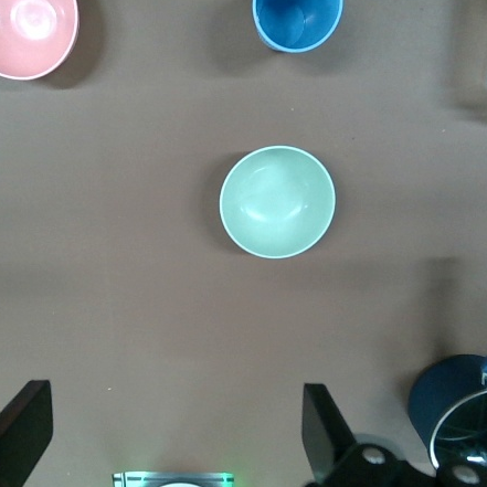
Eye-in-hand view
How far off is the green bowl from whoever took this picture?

549 mm

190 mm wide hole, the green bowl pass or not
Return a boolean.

true

